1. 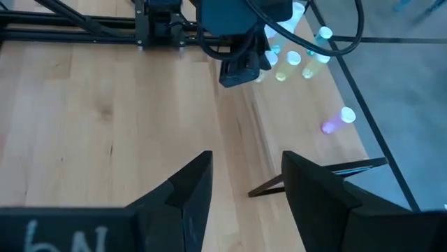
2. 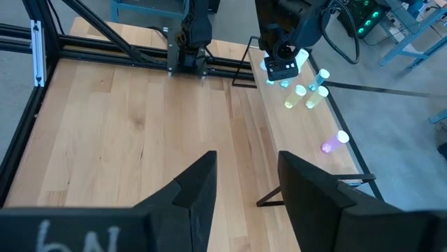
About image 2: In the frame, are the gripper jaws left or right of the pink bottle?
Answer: left
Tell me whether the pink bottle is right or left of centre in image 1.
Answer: right
